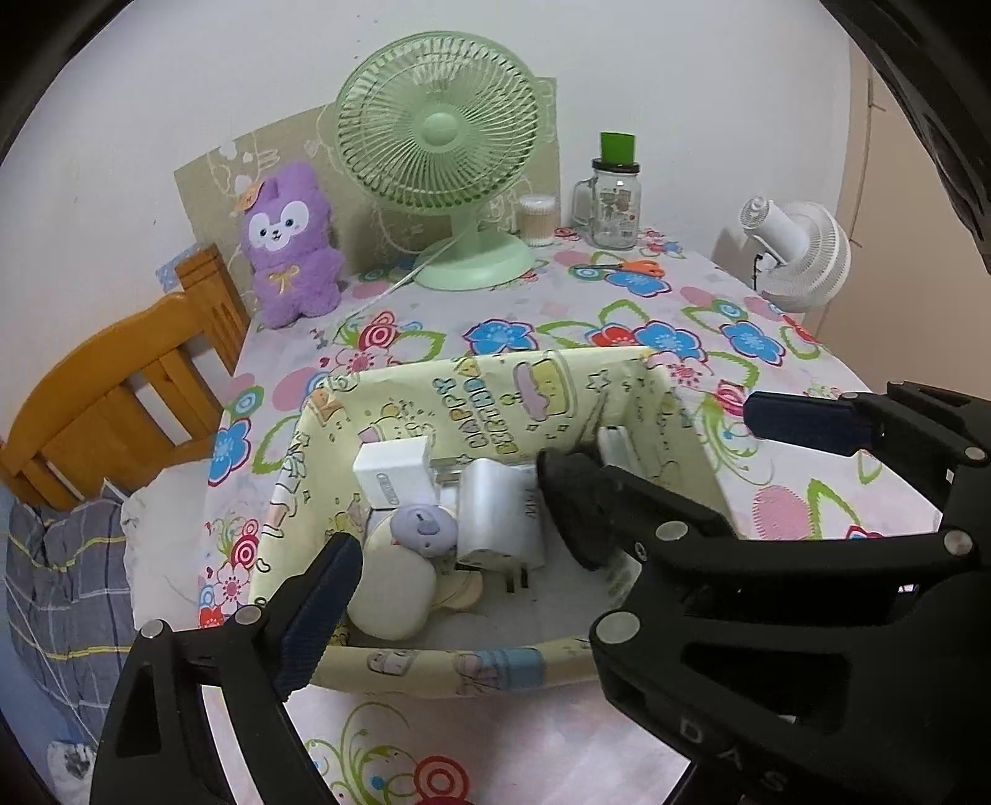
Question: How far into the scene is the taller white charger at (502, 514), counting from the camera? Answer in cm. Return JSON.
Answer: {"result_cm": 19.9}

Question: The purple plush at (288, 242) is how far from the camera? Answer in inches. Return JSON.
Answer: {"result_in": 15.1}

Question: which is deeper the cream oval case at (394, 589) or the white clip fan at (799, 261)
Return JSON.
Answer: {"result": "white clip fan"}

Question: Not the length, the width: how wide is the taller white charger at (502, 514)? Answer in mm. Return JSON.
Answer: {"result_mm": 48}

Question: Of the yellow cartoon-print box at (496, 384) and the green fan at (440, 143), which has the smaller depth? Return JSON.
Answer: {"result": "yellow cartoon-print box"}

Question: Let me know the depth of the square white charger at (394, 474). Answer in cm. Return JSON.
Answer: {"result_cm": 21.5}

